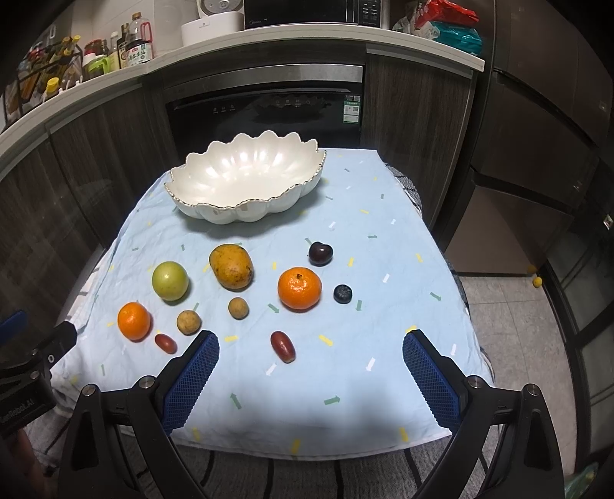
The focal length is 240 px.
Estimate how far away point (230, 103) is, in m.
0.528
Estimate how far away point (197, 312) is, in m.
0.253
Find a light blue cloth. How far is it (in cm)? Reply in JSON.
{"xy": [383, 307], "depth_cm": 25.2}
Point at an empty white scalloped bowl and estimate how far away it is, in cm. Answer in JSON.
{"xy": [245, 180], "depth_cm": 43.8}
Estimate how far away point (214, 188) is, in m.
0.422
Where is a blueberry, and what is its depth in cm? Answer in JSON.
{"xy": [342, 293], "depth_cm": 25.6}
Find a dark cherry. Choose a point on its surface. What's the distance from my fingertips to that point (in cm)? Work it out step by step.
Where the fingertips would meet: at (311, 329), depth ≈ 12.9 cm
Dark cherry: at (320, 254), depth ≈ 28.6 cm
Forward = object depth − fingertip depth = 28.6 − 12.9 = 15.7 cm
Right of the fingertips ≈ 1.2 cm
Down from the fingertips ≈ -4.8 cm
Total distance = √(forward² + right² + down²) = √(15.7² + 1.2² + (-4.8)²) = 16.5 cm
